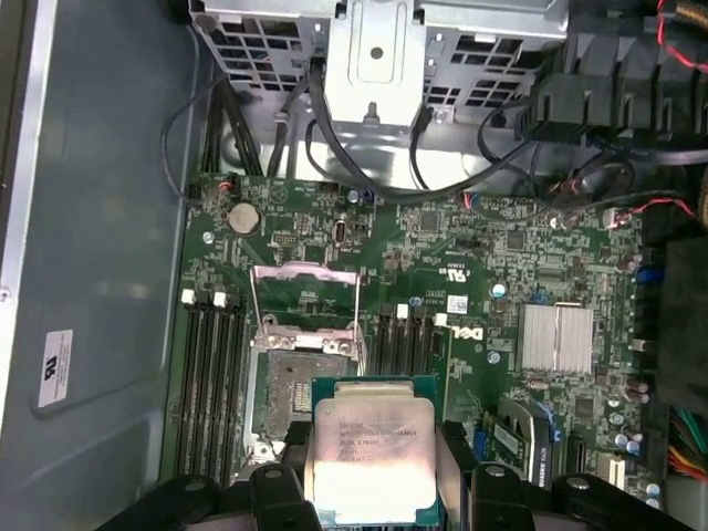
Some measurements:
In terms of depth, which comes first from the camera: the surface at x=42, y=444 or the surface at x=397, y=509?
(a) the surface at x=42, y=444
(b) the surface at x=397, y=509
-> (b) the surface at x=397, y=509
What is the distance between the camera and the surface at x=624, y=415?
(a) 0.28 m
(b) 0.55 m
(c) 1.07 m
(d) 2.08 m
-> (a) 0.28 m
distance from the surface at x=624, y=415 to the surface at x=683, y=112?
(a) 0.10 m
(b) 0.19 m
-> (b) 0.19 m
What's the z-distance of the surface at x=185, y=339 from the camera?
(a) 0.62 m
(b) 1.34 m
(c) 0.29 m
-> (c) 0.29 m
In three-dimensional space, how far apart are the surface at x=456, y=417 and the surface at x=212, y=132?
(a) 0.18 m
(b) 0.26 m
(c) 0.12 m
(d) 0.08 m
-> (b) 0.26 m
